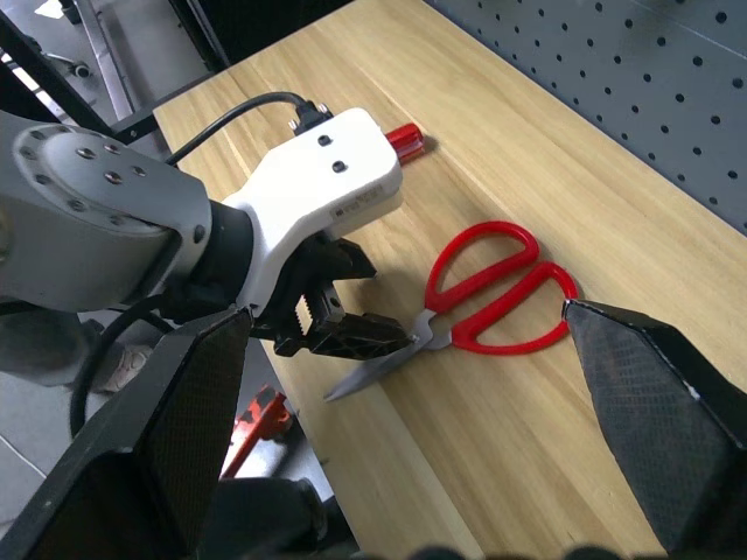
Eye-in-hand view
I'm curious how long the handle seen at (439,302) is. I need it in millimetres. Number only.
78
Please estimate how far the handle seen at (439,302) lies from the red-handled scissors seen at (462,335). I need it in millimetres. Number only.
27
